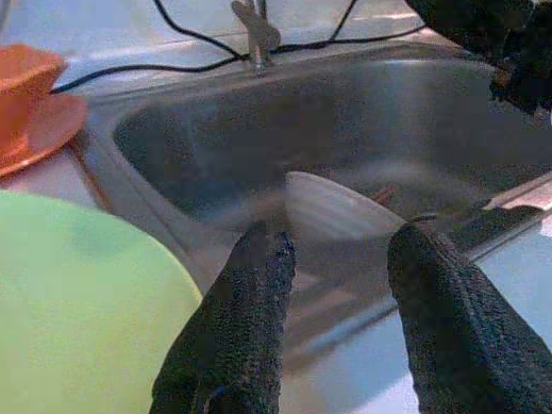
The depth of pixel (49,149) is 12 in.
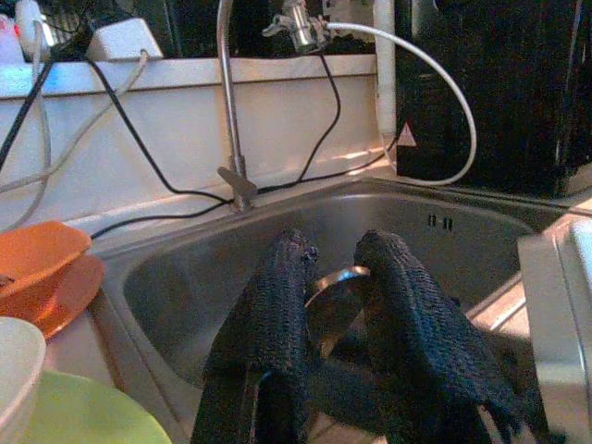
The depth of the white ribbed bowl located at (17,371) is 8 in.
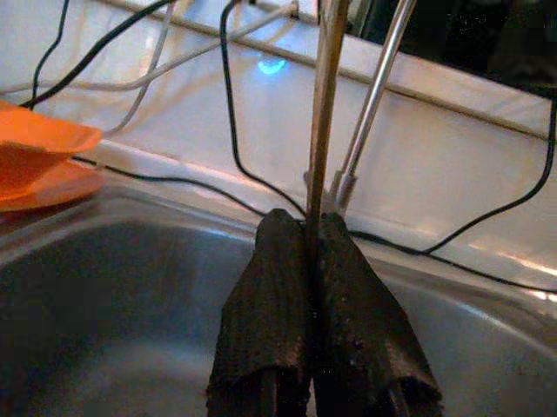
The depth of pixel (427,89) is 16 in.
